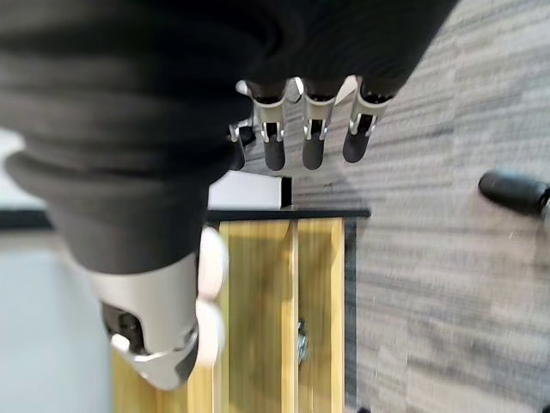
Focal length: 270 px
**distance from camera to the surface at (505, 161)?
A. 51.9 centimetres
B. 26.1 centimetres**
A. 51.9 centimetres

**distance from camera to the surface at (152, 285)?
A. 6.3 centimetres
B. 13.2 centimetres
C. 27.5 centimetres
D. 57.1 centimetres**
A. 6.3 centimetres

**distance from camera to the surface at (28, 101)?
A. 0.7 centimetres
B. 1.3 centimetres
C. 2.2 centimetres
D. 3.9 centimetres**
D. 3.9 centimetres

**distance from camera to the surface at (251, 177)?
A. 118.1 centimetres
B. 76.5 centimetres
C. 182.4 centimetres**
B. 76.5 centimetres

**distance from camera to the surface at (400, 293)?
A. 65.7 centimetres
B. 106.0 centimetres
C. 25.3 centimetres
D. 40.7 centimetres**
A. 65.7 centimetres

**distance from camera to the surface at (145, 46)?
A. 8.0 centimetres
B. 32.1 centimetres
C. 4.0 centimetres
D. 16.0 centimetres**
C. 4.0 centimetres

